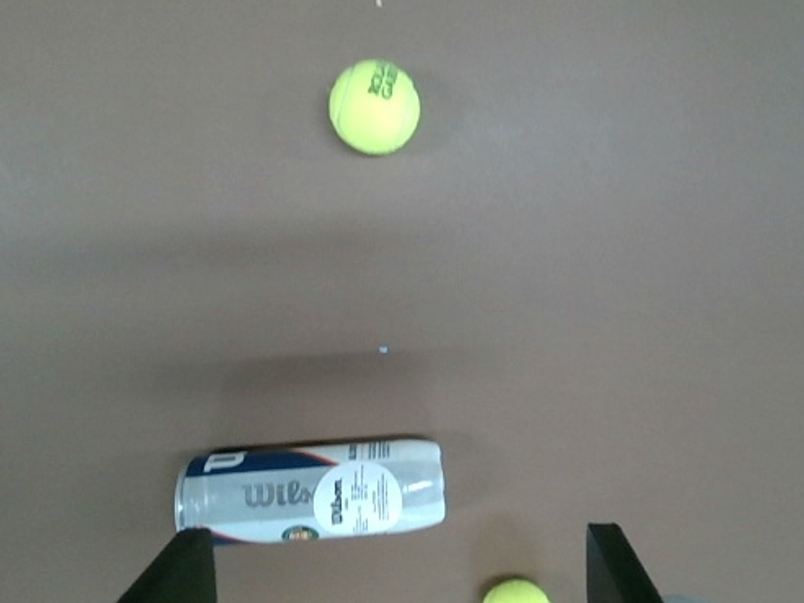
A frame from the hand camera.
Operator: Relative to where the hand is now, is the ball at pixel (x=376, y=107) left or right?
A) right B) left
Robot: B) left
Operator: Report the depth value at the ball at pixel (x=376, y=107).
A) 187.6 cm B) 45.6 cm C) 92.5 cm
Robot: B) 45.6 cm
Operator: My camera shows the ball at pixel (x=376, y=107); should I move up or down in this frame to point straight at it?
A) up B) down
Robot: A) up
